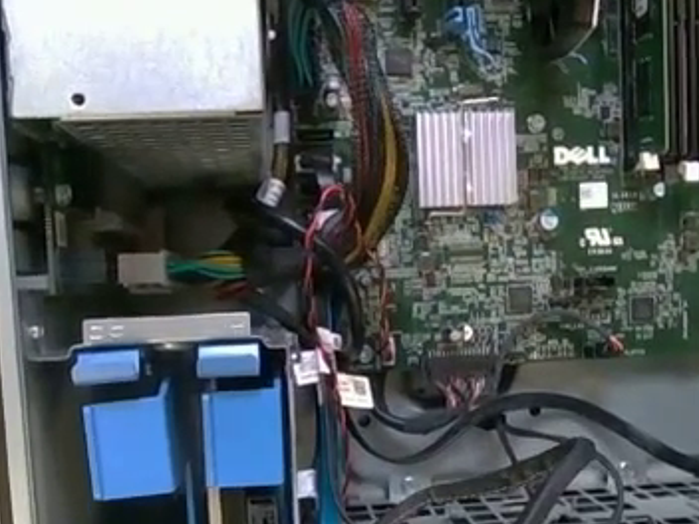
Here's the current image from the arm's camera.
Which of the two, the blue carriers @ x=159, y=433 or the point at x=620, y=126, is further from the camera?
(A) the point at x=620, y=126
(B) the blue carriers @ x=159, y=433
A
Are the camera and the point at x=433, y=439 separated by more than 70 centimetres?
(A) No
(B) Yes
A
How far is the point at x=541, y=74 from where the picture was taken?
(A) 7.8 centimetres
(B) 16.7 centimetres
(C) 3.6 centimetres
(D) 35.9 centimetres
D
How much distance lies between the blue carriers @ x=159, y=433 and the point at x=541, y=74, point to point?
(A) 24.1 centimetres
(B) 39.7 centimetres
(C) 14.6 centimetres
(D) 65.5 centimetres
A
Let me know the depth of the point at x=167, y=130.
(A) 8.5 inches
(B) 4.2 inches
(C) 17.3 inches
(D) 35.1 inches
A
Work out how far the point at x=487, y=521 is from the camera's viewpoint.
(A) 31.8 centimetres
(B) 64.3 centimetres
A
